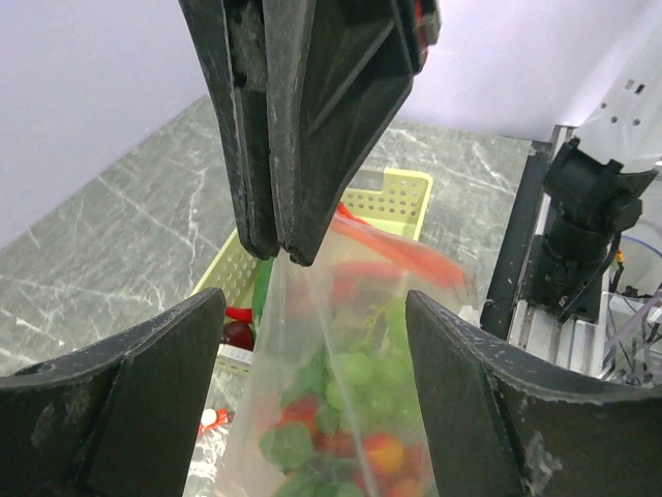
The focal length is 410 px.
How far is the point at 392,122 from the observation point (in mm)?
754

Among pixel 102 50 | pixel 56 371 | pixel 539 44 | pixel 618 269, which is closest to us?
pixel 56 371

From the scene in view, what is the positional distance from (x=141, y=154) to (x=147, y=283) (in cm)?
34.6

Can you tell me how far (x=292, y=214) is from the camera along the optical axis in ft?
0.360

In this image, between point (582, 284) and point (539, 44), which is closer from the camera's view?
point (582, 284)

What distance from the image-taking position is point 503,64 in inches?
25.63

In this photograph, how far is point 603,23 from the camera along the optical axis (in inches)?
21.93

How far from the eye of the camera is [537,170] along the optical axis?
621mm

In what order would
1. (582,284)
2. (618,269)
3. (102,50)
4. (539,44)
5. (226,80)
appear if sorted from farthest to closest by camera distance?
(102,50) → (539,44) → (618,269) → (582,284) → (226,80)

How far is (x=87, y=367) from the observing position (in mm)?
75

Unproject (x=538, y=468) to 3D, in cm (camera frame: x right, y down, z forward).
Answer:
(3.4, 3.5, 6.5)

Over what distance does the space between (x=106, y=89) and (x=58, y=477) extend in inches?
31.98

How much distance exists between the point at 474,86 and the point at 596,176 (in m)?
0.381

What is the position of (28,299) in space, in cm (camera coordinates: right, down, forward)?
(-41.8, 6.7, 55.4)

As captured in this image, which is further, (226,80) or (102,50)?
(102,50)

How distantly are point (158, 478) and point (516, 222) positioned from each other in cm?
55.6

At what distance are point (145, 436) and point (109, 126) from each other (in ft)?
2.627

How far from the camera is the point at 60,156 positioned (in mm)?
680

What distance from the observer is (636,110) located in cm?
34.0

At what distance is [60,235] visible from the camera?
0.642 metres

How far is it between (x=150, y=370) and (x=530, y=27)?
2.326ft

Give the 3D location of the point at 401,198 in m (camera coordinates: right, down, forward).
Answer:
(0.094, -0.070, 0.533)

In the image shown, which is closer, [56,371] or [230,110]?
[56,371]
